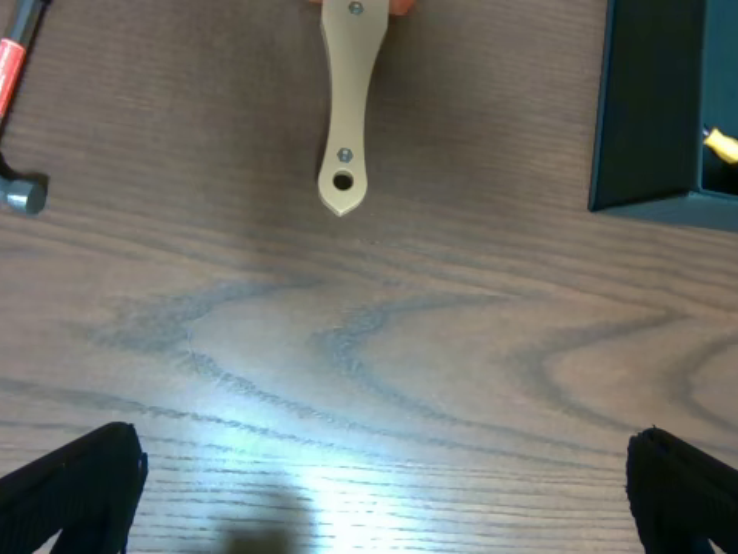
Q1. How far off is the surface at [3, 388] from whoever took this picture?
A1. Approximately 24.8cm.

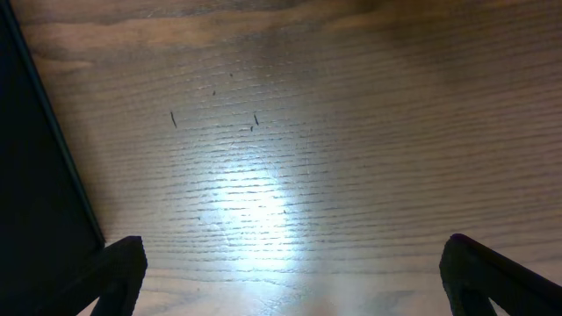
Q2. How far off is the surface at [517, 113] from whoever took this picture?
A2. Approximately 15.5cm.

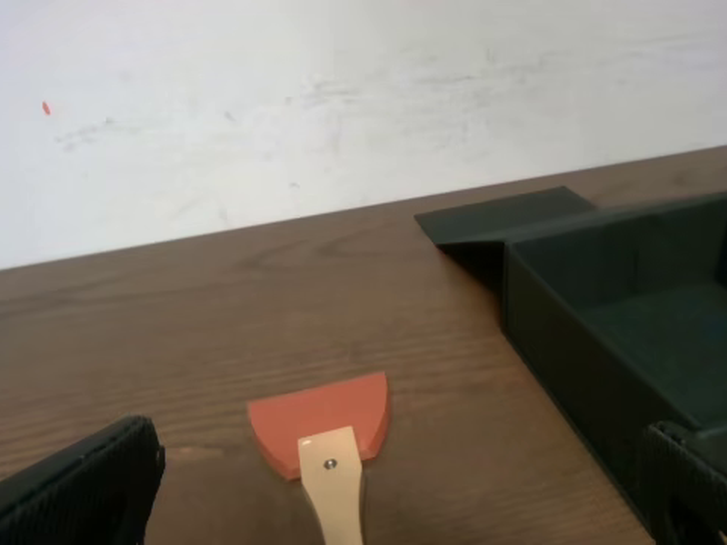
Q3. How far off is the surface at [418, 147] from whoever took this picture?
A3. Approximately 58.0cm.

